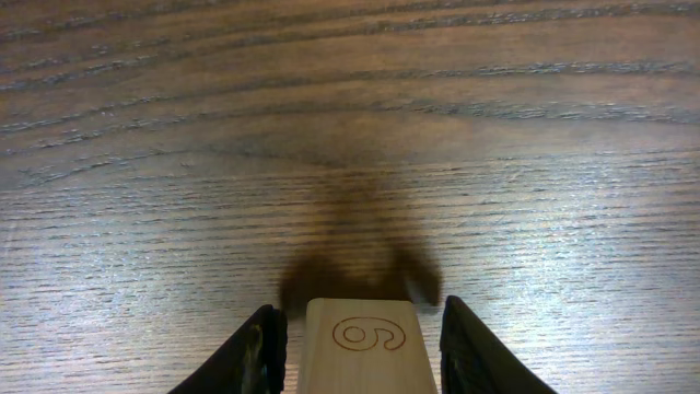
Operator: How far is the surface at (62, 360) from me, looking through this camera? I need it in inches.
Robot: approx. 4.2 inches
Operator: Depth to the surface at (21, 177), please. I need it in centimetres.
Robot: approx. 8.4 centimetres
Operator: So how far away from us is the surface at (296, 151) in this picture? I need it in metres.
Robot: approx. 0.083 metres
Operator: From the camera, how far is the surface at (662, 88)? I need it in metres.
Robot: approx. 0.079 metres
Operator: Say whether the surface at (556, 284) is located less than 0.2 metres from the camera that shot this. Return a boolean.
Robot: true
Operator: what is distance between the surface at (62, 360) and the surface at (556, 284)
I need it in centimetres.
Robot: approx. 14.7 centimetres
